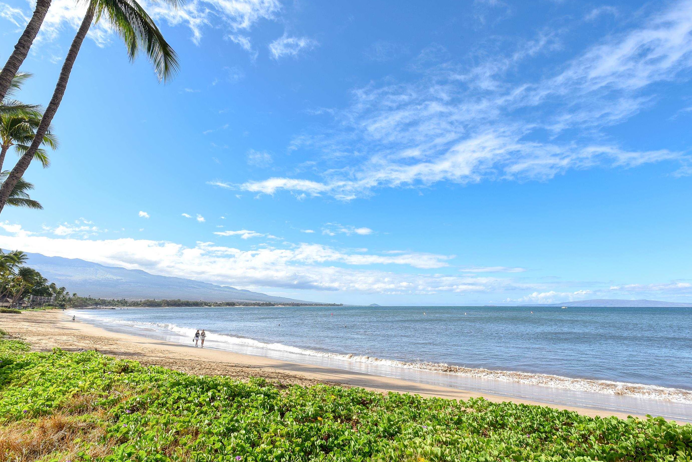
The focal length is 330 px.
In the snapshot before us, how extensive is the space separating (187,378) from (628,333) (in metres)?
51.0

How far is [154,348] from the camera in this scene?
19925mm

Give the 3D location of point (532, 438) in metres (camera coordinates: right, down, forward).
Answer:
(2.71, 3.05, 4.86)

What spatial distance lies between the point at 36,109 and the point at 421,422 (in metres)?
21.6

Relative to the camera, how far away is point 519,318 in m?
76.3

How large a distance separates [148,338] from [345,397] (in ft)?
96.4

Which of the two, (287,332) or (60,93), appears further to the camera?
(287,332)

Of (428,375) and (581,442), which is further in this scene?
(428,375)

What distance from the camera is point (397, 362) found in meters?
20.1

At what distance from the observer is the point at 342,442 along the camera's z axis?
4.71 metres

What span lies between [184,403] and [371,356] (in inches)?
700

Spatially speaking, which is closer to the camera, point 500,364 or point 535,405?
point 535,405

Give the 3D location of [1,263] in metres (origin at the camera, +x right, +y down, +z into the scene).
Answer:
(-32.57, 3.12, 29.89)

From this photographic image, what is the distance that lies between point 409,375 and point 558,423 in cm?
1166

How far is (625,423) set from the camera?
511 cm

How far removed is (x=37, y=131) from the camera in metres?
8.94

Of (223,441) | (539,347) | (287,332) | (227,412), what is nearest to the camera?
(223,441)

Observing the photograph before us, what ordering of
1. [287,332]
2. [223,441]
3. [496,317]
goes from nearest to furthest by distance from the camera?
[223,441] → [287,332] → [496,317]

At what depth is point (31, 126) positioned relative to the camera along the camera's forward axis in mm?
16511

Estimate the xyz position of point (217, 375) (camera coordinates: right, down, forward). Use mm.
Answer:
(-4266, 4764, 10621)

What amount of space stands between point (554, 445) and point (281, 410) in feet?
14.3

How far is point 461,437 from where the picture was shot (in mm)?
4598

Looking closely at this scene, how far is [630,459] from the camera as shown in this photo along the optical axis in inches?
165
